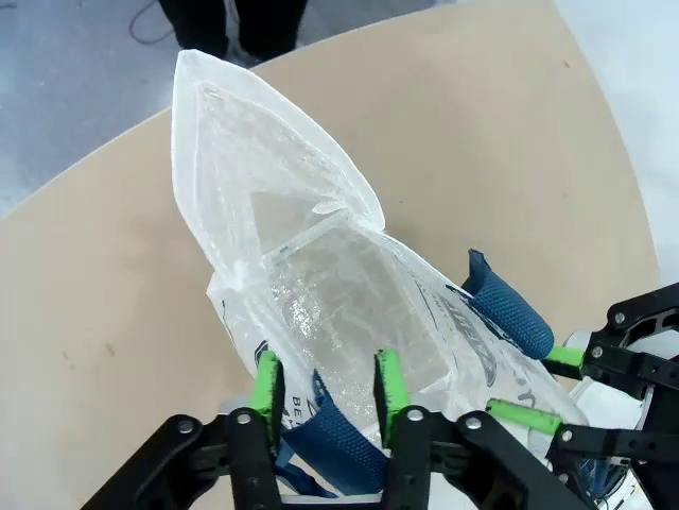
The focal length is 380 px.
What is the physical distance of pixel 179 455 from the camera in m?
0.085

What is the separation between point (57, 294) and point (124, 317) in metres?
0.083

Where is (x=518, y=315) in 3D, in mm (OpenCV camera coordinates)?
(77, 24, 152)

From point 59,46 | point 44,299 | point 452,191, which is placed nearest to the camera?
point 44,299

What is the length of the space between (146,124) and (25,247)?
191 millimetres

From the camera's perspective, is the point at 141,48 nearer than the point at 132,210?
No

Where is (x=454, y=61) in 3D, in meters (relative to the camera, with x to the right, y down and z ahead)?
(0.151, -0.260, 0.441)

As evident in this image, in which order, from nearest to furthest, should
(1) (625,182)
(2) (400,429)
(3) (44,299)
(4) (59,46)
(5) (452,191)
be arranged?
(2) (400,429)
(3) (44,299)
(5) (452,191)
(1) (625,182)
(4) (59,46)

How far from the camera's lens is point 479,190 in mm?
449

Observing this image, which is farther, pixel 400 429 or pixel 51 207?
pixel 51 207

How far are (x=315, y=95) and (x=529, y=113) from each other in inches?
12.11

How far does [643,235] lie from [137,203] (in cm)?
79.1

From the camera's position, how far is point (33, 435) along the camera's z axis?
0.317 meters

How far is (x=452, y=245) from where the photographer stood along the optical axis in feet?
1.443

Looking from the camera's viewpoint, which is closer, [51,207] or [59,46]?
[51,207]

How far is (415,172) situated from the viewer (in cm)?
42.7

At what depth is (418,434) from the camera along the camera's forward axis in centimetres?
9.3

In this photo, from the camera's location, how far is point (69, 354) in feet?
1.094

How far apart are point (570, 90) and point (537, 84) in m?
0.080

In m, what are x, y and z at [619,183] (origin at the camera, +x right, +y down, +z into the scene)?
(0.480, -0.132, 0.527)

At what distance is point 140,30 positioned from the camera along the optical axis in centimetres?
114.3

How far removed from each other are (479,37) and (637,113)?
0.567 m

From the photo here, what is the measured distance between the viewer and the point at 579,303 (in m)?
0.499
